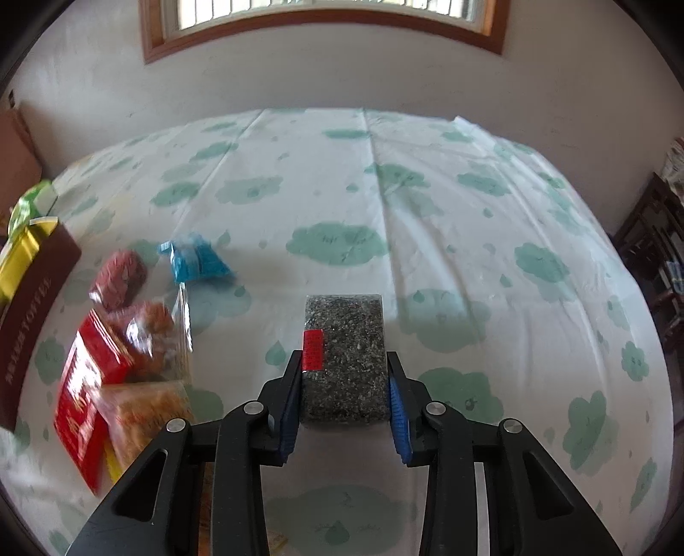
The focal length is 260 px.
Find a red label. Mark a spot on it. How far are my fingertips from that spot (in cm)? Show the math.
Where the fingertips would meet: pixel (345, 362), depth ~ 12.9 cm
Red label: pixel (312, 358), depth ~ 10.6 cm
Ahead = object depth - fingertip depth = 10.6 - 12.9 = -2.3 cm
Right of the fingertips ~ -1.4 cm
Down from the fingertips ~ -0.8 cm
Distance = sqrt(ahead**2 + right**2 + down**2) = sqrt((-2.3)**2 + (-1.4)**2 + (-0.8)**2) = 2.8 cm
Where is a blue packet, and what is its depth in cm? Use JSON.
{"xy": [193, 257], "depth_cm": 14.6}
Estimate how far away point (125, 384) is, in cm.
9.7
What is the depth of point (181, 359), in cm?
12.3
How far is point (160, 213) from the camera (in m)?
0.21
